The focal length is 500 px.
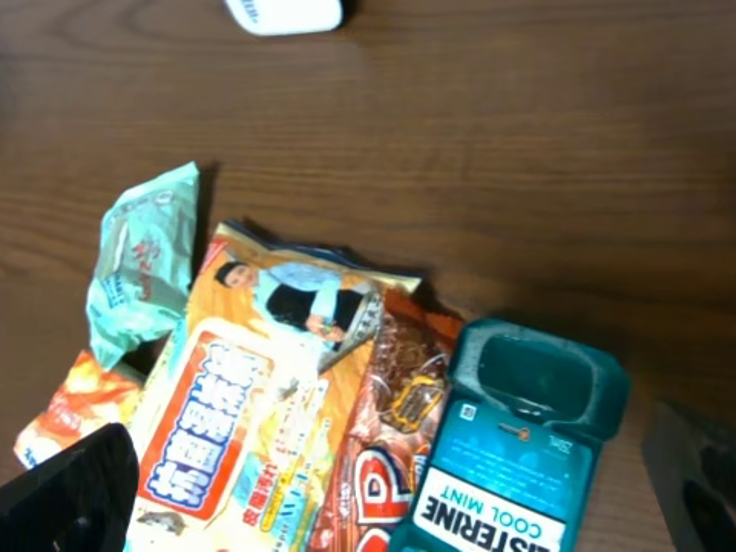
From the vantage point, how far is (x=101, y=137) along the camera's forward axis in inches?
15.51

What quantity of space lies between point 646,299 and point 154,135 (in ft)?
1.14

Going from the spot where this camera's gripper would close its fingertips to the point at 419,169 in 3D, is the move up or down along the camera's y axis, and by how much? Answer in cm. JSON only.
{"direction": "up", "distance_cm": 9.8}

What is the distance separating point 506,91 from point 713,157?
11.5 cm

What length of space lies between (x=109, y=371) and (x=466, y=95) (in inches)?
10.38

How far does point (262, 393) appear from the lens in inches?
9.32

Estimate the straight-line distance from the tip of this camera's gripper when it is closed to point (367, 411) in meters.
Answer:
0.14

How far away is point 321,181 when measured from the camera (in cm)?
31.3

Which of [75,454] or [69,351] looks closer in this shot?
[75,454]

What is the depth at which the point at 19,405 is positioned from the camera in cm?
32.8

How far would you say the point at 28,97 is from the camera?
17.55 inches

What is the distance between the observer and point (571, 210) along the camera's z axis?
259mm

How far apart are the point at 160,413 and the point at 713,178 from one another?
0.29 metres

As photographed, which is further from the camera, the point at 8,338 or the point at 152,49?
the point at 152,49

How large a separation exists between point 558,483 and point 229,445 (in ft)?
0.48

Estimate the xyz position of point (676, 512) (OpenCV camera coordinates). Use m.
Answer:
(0.054, 0.041, 0.085)

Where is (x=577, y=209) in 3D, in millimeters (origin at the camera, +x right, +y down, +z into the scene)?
(110, -35, 258)

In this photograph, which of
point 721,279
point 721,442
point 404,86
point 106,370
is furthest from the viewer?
point 404,86

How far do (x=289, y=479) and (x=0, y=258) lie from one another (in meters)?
0.31

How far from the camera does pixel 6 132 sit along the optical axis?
0.44m

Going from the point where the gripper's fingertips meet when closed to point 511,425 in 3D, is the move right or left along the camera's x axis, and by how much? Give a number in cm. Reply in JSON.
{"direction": "right", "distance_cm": 5.6}

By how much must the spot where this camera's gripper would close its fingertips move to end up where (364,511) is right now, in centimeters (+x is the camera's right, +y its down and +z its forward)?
(-0.3, 6.9, 12.2)

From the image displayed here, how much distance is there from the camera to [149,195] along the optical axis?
31.6cm

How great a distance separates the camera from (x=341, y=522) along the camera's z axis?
0.22 metres

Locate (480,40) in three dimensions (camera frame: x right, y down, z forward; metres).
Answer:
(0.072, -0.150, 0.313)

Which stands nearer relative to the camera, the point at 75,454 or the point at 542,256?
the point at 75,454

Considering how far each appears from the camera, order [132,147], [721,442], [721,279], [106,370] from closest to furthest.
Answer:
[721,442] < [721,279] < [106,370] < [132,147]
